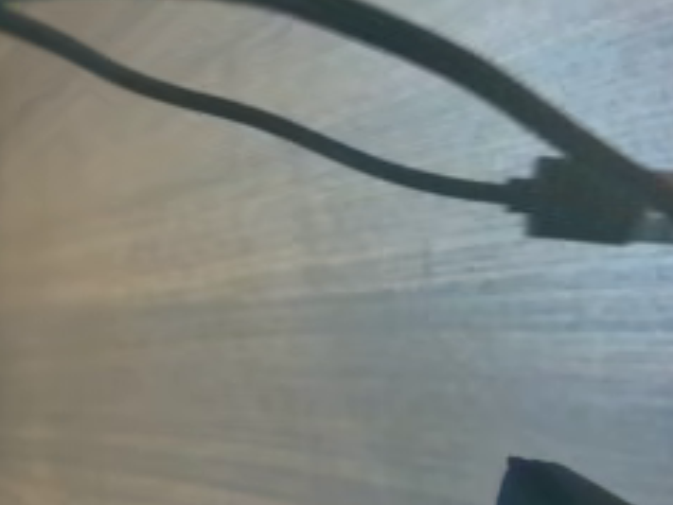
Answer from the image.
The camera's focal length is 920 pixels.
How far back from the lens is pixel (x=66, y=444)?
That's 553 millimeters.
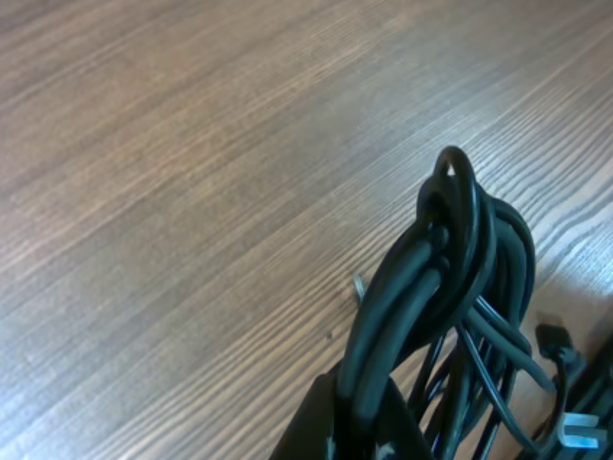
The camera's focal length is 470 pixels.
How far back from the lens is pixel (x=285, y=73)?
That's 396 millimeters.
